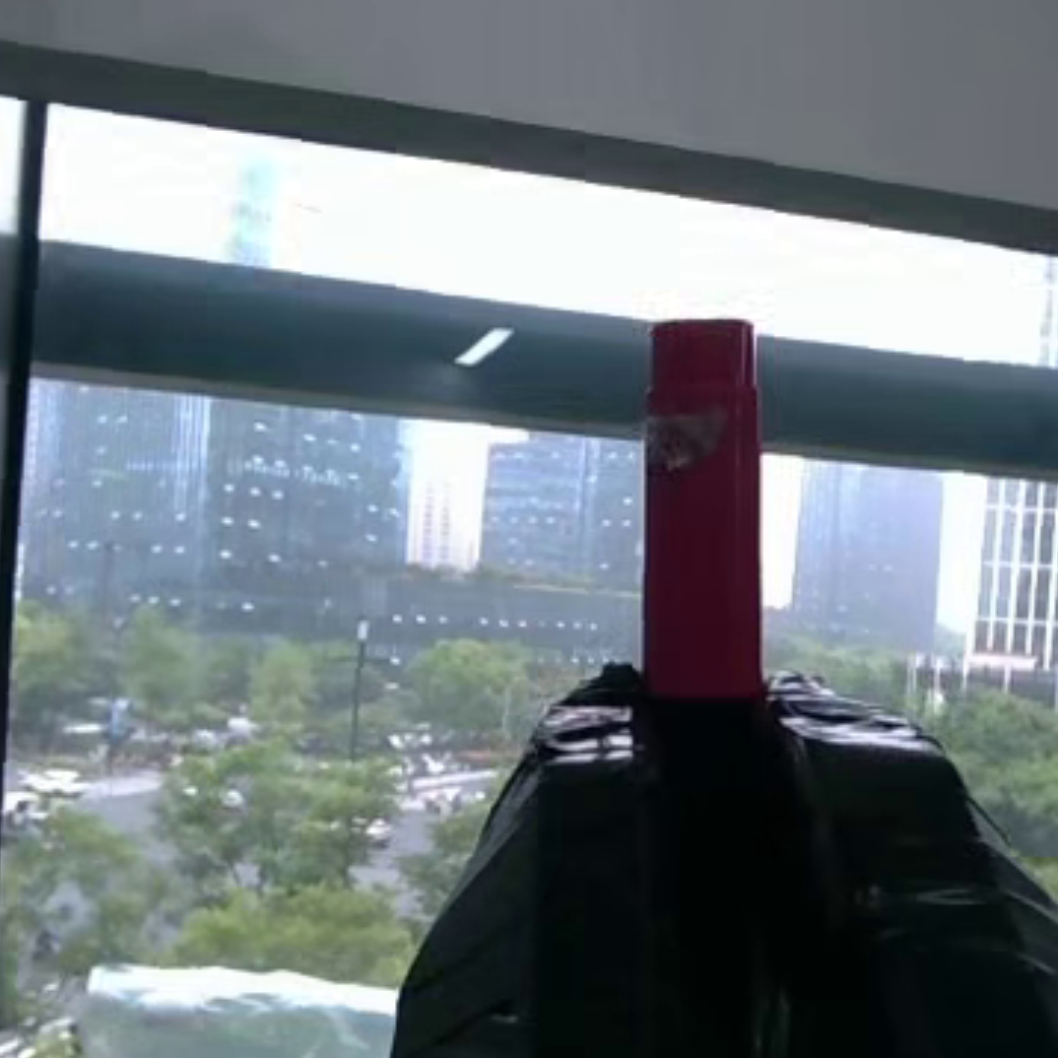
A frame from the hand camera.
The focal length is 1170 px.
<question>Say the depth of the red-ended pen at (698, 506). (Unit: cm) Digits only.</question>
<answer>9.1</answer>
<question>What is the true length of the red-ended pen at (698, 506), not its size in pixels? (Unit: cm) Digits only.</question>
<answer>3.0</answer>
